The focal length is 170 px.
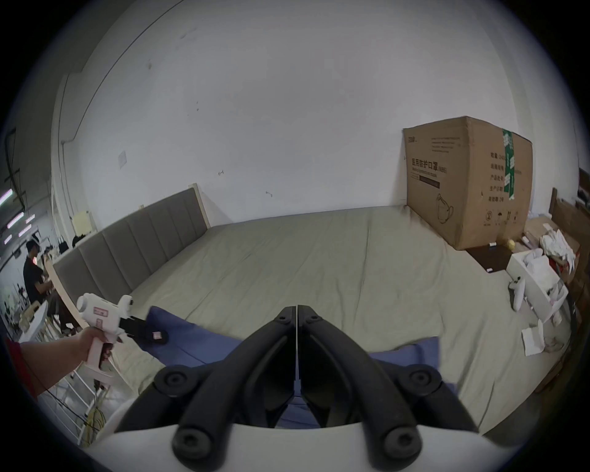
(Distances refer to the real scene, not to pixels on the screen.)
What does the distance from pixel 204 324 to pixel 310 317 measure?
47.5 centimetres

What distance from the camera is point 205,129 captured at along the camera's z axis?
100.8cm

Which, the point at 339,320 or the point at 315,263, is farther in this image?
the point at 315,263

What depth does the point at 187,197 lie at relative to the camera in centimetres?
110.6

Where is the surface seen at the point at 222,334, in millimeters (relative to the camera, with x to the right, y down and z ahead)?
(-188, 256, 385)

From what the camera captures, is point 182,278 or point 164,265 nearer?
point 182,278

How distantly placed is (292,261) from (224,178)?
886 mm

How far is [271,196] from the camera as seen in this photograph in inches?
45.72

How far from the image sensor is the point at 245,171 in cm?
111.2

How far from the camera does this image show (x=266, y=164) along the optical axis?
1072 millimetres

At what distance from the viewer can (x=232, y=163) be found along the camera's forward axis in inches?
43.21

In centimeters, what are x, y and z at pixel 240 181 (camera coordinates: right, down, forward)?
(-38.0, -38.3, 115.1)

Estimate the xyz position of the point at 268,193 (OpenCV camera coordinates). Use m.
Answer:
(-0.183, -0.291, 1.159)

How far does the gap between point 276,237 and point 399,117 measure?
3.404ft

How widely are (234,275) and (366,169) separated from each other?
947mm

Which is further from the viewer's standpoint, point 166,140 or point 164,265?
point 166,140

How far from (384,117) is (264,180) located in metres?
0.879

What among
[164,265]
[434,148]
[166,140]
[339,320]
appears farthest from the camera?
[166,140]

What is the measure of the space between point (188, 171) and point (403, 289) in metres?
1.536

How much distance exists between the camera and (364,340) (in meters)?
0.312

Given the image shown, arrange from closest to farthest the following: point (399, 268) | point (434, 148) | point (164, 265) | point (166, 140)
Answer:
point (399, 268) → point (434, 148) → point (164, 265) → point (166, 140)

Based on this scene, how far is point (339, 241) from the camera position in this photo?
0.726 metres

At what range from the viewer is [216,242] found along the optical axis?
98.7 centimetres
